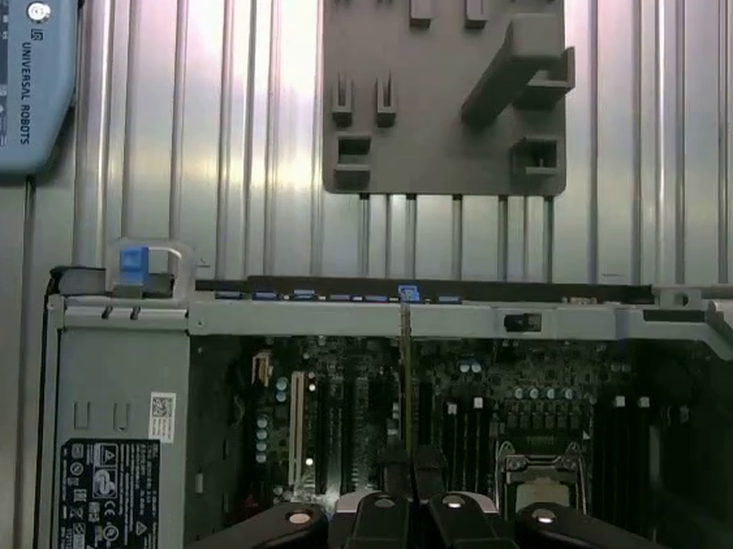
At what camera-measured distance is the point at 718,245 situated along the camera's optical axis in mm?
445

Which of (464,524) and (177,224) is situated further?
(177,224)

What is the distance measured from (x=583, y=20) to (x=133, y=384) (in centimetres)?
45.8

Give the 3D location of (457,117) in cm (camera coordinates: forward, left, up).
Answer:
(43.5, -7.7, 13.3)

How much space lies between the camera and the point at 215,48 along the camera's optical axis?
1.430 ft

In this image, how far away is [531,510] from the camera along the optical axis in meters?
0.111

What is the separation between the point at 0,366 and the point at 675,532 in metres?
0.549

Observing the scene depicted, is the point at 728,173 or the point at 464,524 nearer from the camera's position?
the point at 464,524

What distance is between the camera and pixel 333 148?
0.395 m

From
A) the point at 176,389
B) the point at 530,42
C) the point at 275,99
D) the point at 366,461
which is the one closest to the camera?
the point at 176,389

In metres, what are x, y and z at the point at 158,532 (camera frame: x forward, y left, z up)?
(0.264, 0.107, -0.132)

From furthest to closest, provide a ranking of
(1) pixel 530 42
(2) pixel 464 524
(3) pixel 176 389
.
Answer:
(1) pixel 530 42 > (3) pixel 176 389 > (2) pixel 464 524

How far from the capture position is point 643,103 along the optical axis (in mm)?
447

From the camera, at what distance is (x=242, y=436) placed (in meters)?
0.400

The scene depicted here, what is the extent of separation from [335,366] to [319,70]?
0.817 feet

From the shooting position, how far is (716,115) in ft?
1.472

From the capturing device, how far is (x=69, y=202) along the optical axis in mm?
429

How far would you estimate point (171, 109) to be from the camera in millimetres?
434

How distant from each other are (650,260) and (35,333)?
1.714 feet

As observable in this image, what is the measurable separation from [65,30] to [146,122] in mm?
86

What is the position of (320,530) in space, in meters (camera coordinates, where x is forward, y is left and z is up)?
(0.107, 0.009, -0.053)

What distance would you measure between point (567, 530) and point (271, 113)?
0.402 metres
